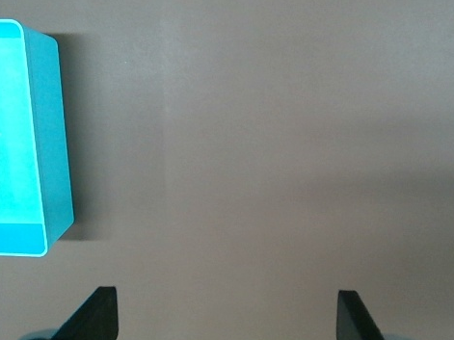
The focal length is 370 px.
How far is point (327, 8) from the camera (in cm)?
54.5
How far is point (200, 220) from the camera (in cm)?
61.9
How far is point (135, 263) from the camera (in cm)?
63.9
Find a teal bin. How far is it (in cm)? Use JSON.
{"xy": [5, 184], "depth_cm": 61.5}
